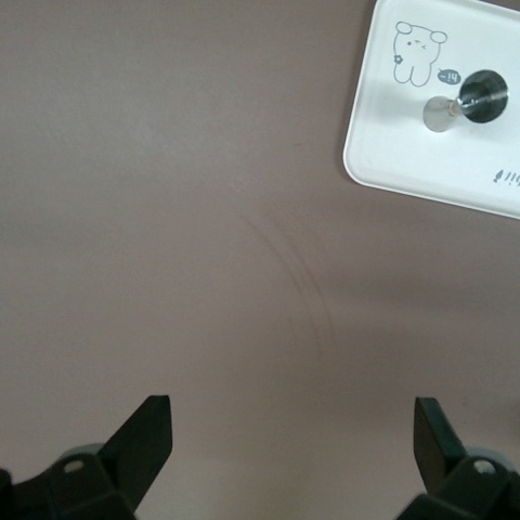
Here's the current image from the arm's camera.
**Question:** Does the TCP fall short of the metal jigger at (482, 98) after 0.5 m along its heading?
a. No b. Yes
**Answer:** a.

**Question:** Left of the end effector or right of it, where's the metal jigger at (482, 98)?
a. right b. left
**Answer:** a.

**Question:** Tell me whether the metal jigger at (482, 98) is above or below the gripper axis in the wrist view, and how far.
a. down 0.195 m b. up 0.195 m
**Answer:** b.

